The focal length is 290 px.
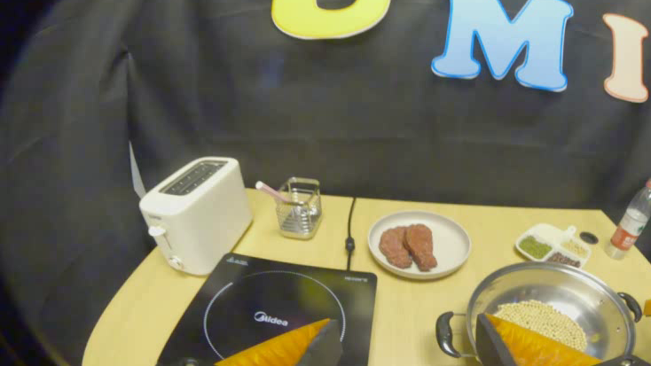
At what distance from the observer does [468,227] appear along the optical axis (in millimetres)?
625

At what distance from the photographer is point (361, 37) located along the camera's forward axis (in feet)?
2.019

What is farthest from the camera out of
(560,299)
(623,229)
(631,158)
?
(631,158)

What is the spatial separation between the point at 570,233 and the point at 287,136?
32.14 inches

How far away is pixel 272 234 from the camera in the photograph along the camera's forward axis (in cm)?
66.1

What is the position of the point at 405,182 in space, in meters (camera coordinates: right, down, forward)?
(0.220, -0.003, 0.760)

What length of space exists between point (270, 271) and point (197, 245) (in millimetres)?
156

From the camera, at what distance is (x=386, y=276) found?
503mm

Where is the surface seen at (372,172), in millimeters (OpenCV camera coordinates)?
(129, -33, 770)

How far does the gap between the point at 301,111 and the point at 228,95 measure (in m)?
0.238

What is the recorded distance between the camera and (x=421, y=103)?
653 mm

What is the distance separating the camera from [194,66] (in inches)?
29.32

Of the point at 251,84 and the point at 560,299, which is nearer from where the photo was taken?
the point at 560,299

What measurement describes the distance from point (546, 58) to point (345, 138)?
60.3 cm

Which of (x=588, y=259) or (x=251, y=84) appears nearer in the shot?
(x=588, y=259)

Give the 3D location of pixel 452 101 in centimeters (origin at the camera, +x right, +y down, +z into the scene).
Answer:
(30.6, -23.7, 62.9)

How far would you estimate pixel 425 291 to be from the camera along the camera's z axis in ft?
1.494

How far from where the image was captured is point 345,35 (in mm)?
618

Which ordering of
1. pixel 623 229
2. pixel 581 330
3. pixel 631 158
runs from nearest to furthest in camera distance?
pixel 581 330 < pixel 623 229 < pixel 631 158

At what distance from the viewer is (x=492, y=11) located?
0.491 m

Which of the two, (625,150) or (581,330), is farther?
(625,150)

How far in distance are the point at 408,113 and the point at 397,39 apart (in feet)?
0.723

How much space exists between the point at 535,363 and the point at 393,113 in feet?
2.245
